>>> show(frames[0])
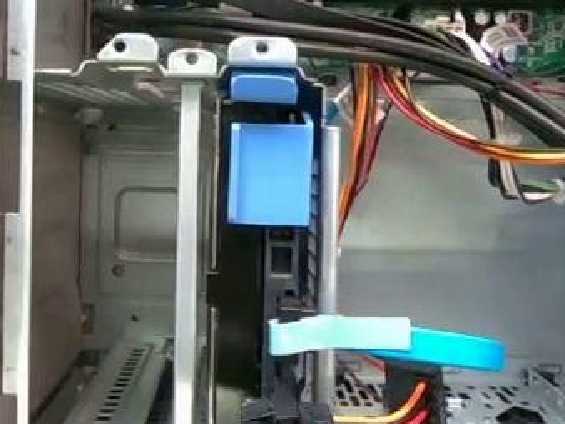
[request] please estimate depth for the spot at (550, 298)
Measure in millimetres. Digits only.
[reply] 341
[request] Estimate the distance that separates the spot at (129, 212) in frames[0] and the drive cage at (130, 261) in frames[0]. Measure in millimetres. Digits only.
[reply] 24
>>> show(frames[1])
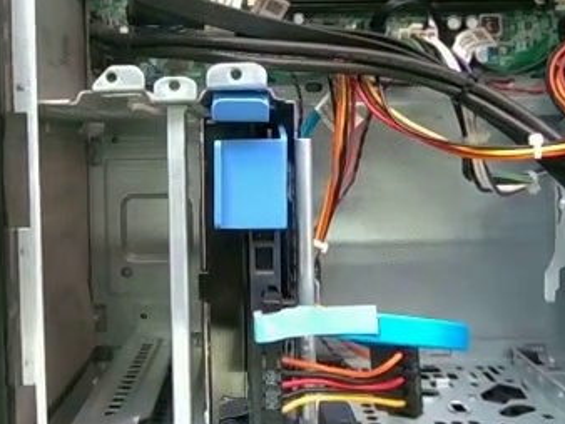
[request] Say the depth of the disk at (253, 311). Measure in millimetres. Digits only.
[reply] 198
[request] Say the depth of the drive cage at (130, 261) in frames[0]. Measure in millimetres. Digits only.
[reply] 322
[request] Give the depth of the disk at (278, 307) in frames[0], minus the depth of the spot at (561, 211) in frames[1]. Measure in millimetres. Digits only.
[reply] -120
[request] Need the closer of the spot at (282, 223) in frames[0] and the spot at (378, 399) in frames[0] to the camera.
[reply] spot at (282, 223) in frames[0]
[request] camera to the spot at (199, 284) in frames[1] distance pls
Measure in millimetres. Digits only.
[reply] 198
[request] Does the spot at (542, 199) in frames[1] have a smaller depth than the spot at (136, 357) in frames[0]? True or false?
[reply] False
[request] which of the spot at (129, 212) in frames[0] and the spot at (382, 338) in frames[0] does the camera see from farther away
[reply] spot at (129, 212) in frames[0]
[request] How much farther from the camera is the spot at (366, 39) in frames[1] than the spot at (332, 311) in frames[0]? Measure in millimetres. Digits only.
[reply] 83
